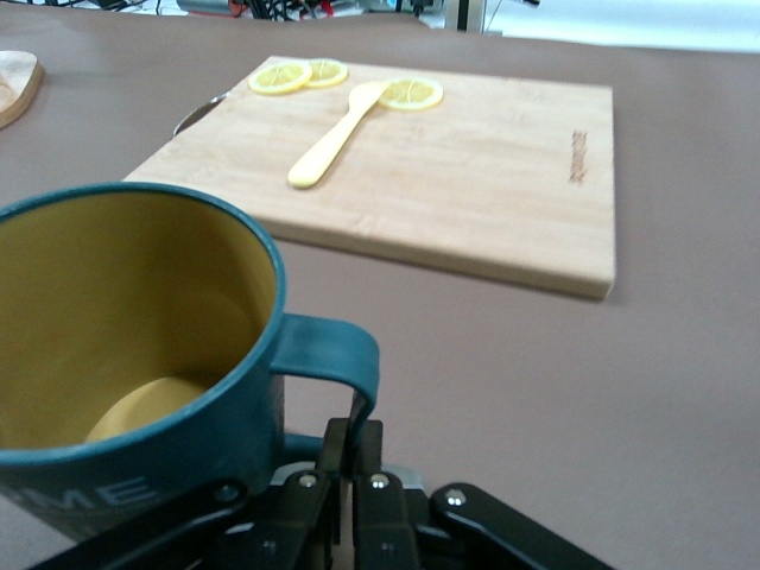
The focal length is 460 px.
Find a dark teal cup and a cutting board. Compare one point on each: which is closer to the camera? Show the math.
Dark teal cup: pixel (151, 343), depth: about 15.6 cm
Cutting board: pixel (489, 184), depth: about 30.6 cm
Compare the depths: 15.6 < 30.6
Closer: dark teal cup
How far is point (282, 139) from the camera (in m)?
0.355
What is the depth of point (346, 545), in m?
0.173
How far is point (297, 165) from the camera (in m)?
0.318
